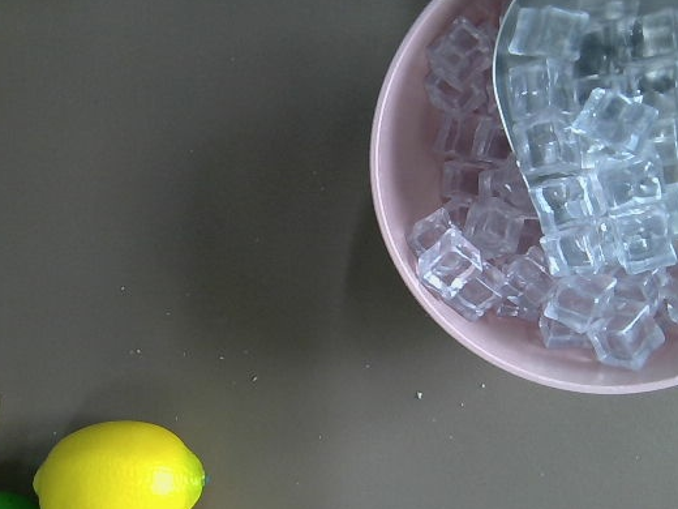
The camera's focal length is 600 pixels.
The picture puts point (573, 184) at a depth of 0.271 metres.
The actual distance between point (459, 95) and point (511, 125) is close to 0.047 metres.
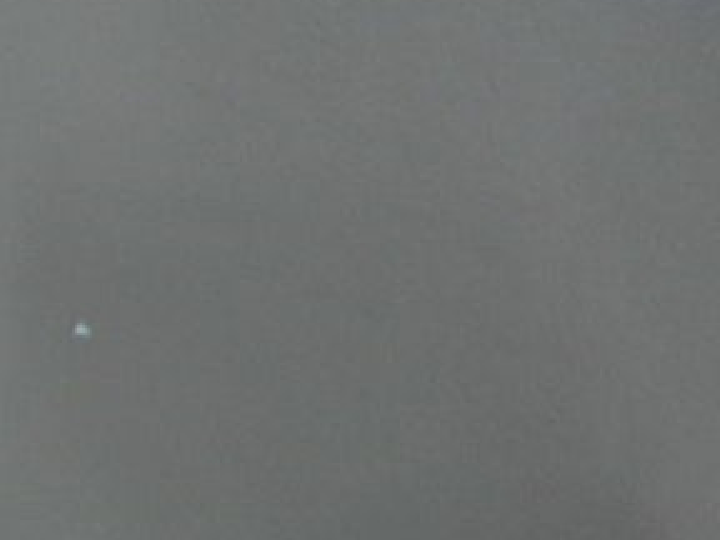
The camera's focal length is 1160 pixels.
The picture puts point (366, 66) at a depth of 0.159 metres.
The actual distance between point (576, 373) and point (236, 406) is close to 0.047 metres.
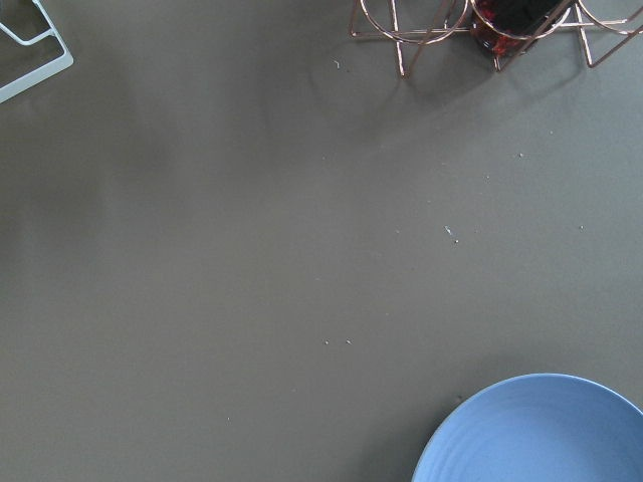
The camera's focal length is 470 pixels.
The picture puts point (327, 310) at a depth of 0.380 metres.
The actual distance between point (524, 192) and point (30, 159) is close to 0.416 metres.
